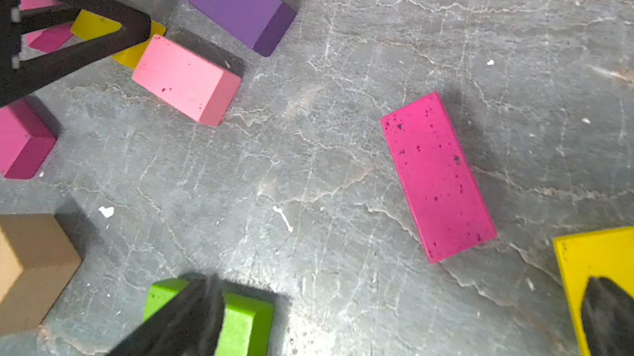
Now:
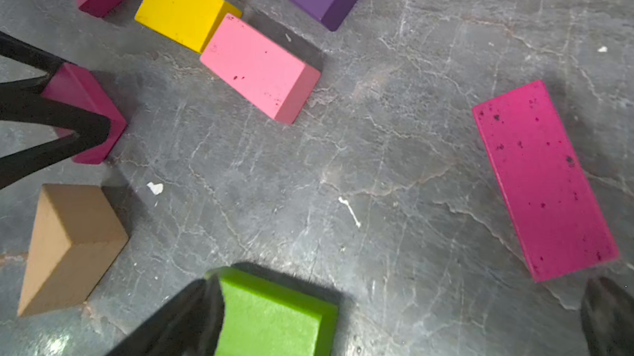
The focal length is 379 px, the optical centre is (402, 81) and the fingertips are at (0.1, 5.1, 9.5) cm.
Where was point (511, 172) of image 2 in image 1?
[411, 173]
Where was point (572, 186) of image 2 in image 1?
[458, 181]
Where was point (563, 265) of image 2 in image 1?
[452, 248]
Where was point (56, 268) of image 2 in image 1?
[7, 293]
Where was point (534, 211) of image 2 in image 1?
[429, 204]
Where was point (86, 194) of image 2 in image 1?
[39, 222]
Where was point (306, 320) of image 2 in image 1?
[241, 317]
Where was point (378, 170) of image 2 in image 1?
[307, 179]
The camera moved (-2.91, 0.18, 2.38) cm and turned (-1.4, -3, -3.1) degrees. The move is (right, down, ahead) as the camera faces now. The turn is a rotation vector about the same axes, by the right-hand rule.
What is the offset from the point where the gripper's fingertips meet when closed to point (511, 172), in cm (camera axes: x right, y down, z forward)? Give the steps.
Same point in image 1: (411, 173)
Lens distortion: small
With the camera's turn undone = (411, 173) rotated by (1.4, 3, 3.1) degrees = (426, 164)
Disparity in x = 426 - 511 = -85 px
Pixels from centre = 426 - 402 = 24 px
Depth = (focal length · move right - pixels from centre · move ahead) / disparity = (379 · (-2.91) - 24 · 2.38) / (-85) = (-1102.89 - 57.12) / (-85) = -1160.01 / (-85) = 13.6 cm
Right of the camera ≈ 3.9 cm
Down from the camera ≈ 3.1 cm
Offset = (right, down, depth) - fingertips = (3.9, 3.1, 13.6) - (0.1, 5.1, 9.5) = (3.8, -2.0, 4.1) cm
Between the fingers? no
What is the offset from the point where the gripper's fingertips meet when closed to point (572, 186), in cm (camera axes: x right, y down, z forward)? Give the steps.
Same point in image 1: (458, 181)
Lens distortion: small
With the camera's turn undone = (458, 181) rotated by (1.4, 3, 3.1) degrees = (473, 175)
Disparity in x = 473 - 572 = -99 px
Pixels from centre = 473 - 402 = 71 px
Depth = (focal length · move right - pixels from centre · move ahead) / disparity = (379 · (-2.91) - 71 · 2.38) / (-99) = (-1102.89 - 168.98) / (-99) = -1271.87 / (-99) = 12.8 cm
Right of the camera ≈ 5.8 cm
Down from the camera ≈ 3.3 cm
Offset = (right, down, depth) - fingertips = (5.8, 3.3, 12.8) - (0.1, 5.1, 9.5) = (5.7, -1.8, 3.3) cm
Between the fingers? no
